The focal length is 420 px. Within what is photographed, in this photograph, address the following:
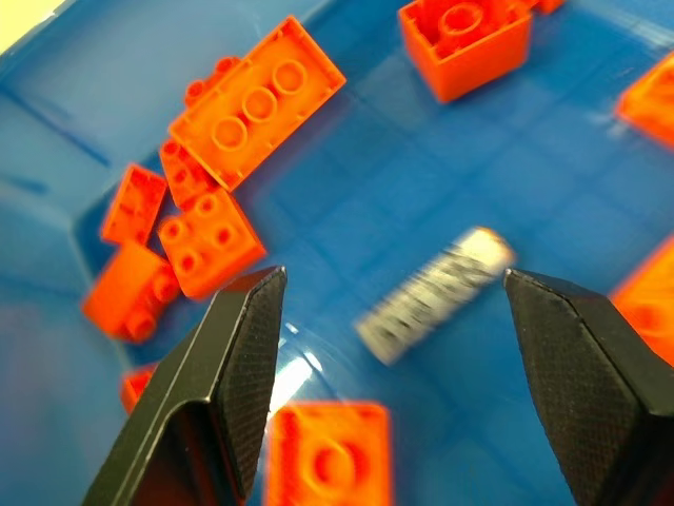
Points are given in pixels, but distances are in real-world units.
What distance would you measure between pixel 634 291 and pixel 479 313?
39mm

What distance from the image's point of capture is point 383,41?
17.1cm

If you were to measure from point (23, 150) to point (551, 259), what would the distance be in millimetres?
192

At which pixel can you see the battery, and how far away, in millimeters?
[433, 296], 125 millimeters

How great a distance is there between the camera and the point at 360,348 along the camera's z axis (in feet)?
0.421

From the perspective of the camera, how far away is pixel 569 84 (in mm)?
142

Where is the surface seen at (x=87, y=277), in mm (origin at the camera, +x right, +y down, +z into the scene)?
(-101, 10, 170)

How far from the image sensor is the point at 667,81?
4.89 inches

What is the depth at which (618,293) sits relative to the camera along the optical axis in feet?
0.371

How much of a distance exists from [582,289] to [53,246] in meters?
0.185

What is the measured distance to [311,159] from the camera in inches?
6.32

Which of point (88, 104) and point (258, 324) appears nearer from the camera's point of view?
point (258, 324)

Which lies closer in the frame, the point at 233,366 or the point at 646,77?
the point at 233,366

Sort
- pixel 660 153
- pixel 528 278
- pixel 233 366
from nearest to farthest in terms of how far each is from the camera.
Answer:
pixel 233 366
pixel 528 278
pixel 660 153

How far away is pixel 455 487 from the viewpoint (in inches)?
4.13

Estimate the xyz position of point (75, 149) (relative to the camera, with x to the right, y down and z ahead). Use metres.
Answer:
(-0.105, -0.042, 0.168)

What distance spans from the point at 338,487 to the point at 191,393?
66mm

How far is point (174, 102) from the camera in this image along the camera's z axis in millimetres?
179
